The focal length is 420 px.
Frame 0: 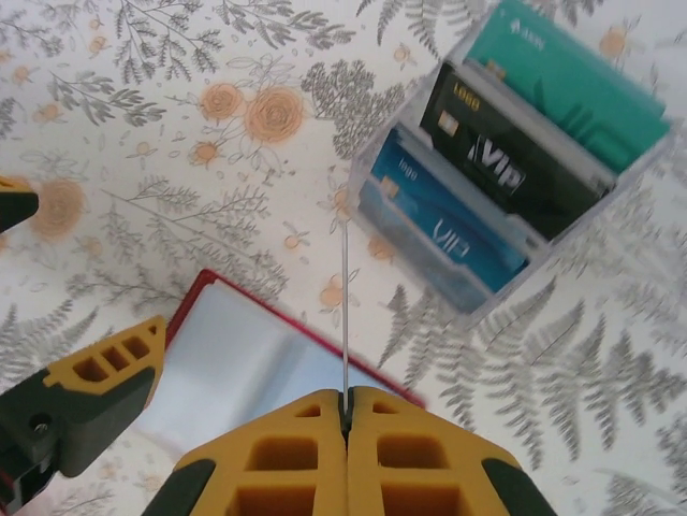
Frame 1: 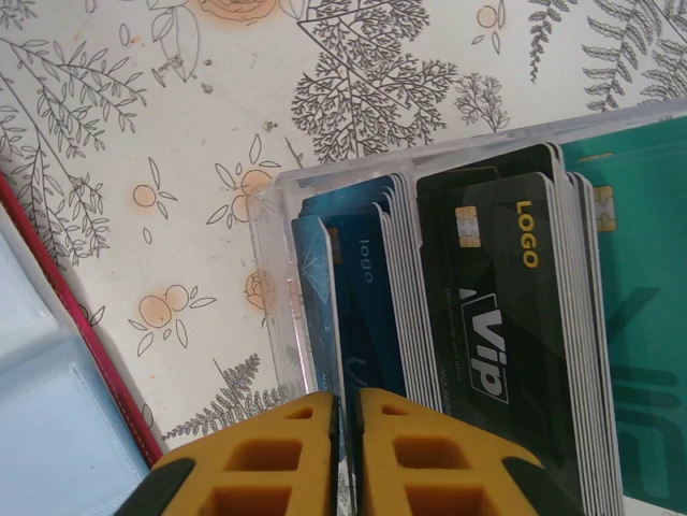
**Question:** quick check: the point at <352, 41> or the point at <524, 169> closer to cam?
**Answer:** point at <524, 169>

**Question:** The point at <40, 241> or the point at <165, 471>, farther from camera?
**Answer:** point at <40, 241>

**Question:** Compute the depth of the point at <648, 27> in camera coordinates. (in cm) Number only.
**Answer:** 15.1

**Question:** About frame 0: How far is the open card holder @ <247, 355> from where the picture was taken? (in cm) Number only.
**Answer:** 25.2

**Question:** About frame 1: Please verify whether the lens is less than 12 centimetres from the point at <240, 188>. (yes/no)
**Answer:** no

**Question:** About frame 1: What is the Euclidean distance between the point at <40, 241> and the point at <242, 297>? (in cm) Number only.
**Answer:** 7.7

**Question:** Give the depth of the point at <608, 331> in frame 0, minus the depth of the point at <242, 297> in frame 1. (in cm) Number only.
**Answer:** 6.6

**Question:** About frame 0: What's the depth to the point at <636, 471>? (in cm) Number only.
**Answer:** 21.2

